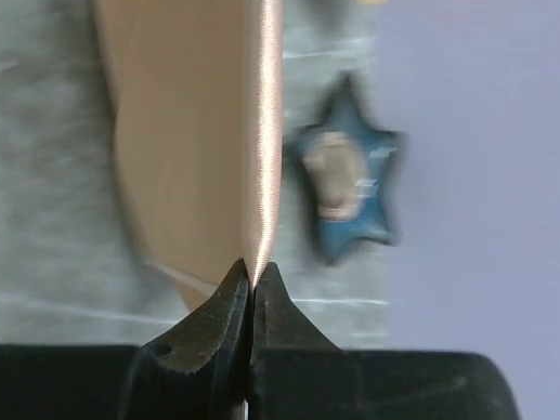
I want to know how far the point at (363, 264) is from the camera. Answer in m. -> roughly 0.559 metres
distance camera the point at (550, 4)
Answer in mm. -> roughly 443 millimetres
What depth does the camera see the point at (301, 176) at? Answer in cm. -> roughly 46.4 centimetres
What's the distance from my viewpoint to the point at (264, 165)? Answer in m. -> roughly 0.131 metres
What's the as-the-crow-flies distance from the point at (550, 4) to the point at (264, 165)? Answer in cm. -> roughly 46.4 centimetres
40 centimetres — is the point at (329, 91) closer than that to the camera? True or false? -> false
